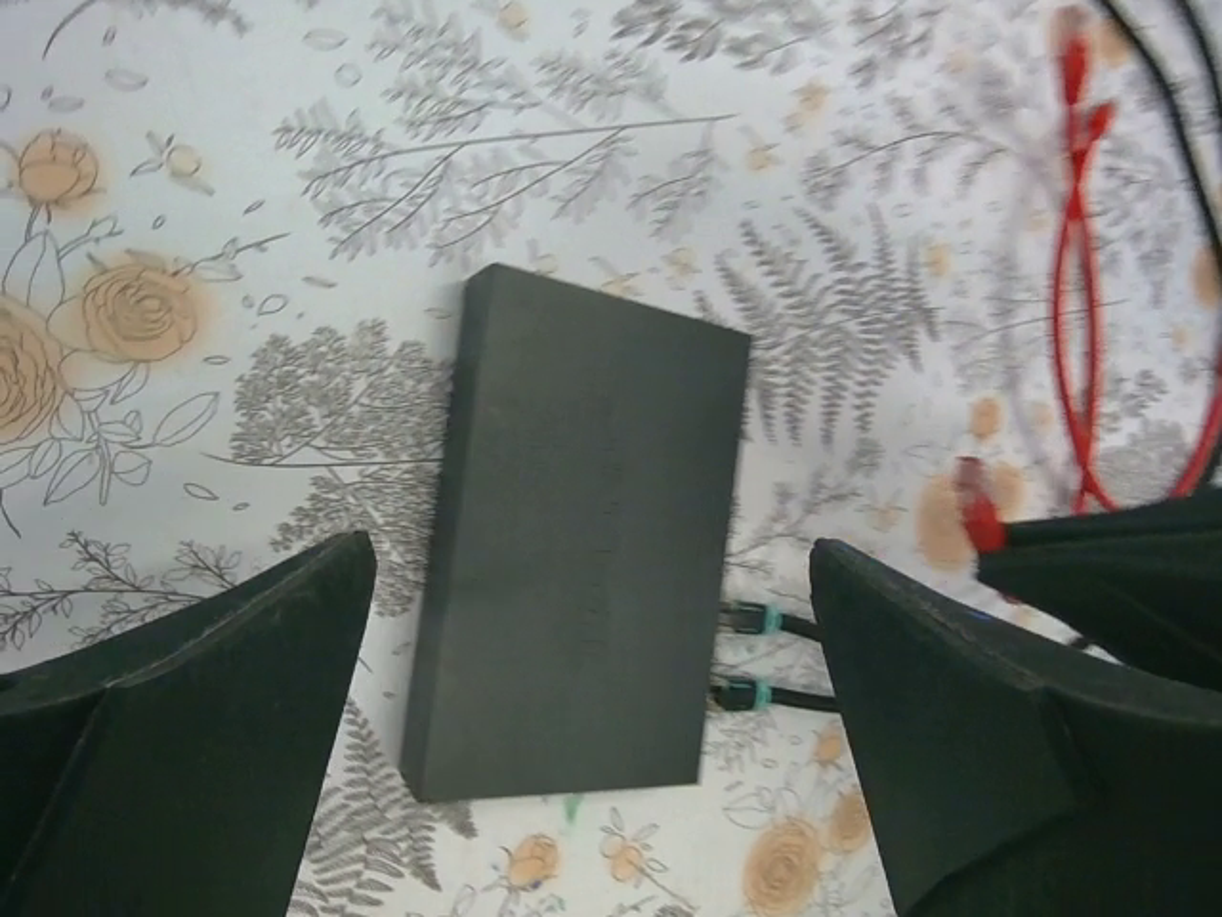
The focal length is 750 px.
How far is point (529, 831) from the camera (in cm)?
25.6
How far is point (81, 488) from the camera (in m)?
0.20
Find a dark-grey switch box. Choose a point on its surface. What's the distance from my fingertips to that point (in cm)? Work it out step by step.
Where the fingertips would meet: at (589, 556), depth ~ 14.9 cm
Dark-grey switch box: at (592, 440), depth ~ 23.6 cm
Ahead = object depth - fingertip depth = 23.6 - 14.9 = 8.7 cm
Right of the fingertips ~ 0.0 cm
Down from the fingertips ~ -2.6 cm
Distance = sqrt(ahead**2 + right**2 + down**2) = sqrt(8.7**2 + 0.0**2 + (-2.6)**2) = 9.1 cm
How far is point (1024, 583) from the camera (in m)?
0.24
